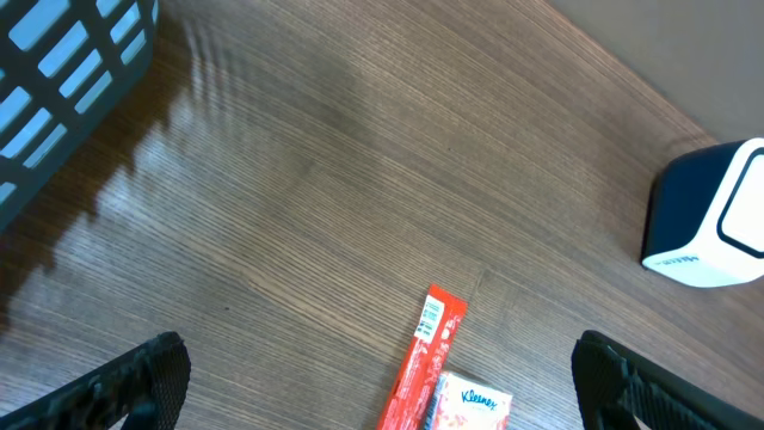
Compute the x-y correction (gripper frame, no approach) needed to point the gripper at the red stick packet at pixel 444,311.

0.048 m to the right and 0.128 m down

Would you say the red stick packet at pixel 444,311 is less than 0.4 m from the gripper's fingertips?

yep

